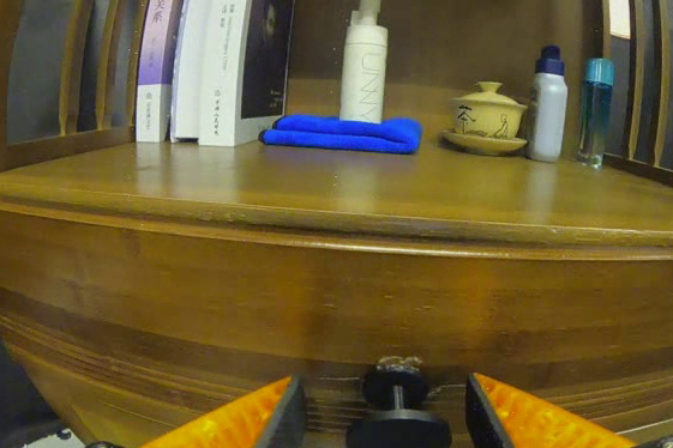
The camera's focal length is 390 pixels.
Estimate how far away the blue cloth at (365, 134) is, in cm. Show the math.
Physical size ≈ 13.7 cm
Edge pixels: (265, 131), (420, 137)
Apparent size = √((420 - 265)² + (137 - 131)²) = 155 px
Depth = focal length · physical size / apparent size = 390 · 13.7 / 155 = 34.5 cm
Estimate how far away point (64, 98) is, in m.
0.217
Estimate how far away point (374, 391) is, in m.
0.133
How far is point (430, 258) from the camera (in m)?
0.130
